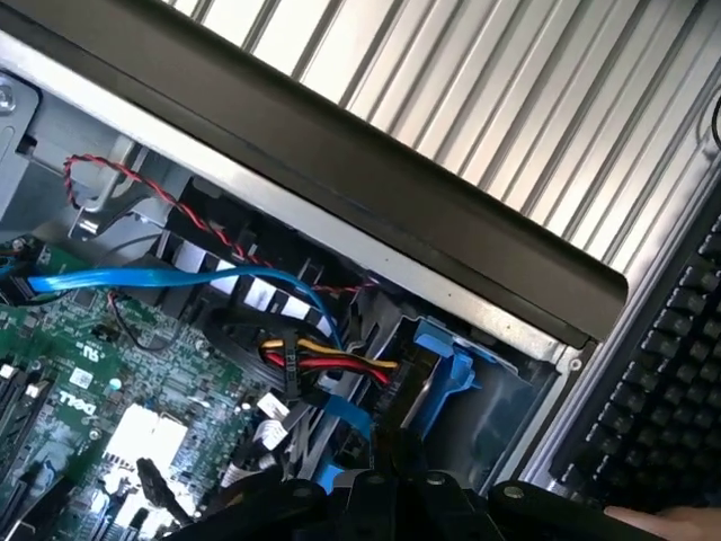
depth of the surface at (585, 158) About 34.6 cm from the camera.
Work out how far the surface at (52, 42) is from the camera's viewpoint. About 15.0 cm from the camera.
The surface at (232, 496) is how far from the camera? I'd say 25.7 cm.
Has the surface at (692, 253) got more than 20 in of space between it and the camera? No.
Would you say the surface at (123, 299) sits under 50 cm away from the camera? Yes.
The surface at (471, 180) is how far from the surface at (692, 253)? Looks like 18.2 cm.
